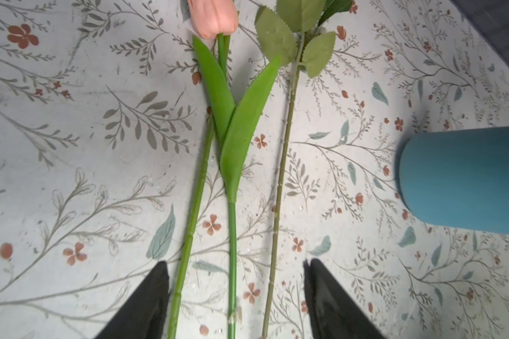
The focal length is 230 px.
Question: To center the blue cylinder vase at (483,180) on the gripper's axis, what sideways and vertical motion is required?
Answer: 0.216 metres right, 0.030 metres down

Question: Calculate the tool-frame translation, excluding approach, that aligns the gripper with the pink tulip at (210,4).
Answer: 0.016 metres left, 0.096 metres up

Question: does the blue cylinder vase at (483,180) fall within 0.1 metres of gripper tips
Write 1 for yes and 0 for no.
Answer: 0

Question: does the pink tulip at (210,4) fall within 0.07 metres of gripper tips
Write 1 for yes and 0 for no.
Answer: 0

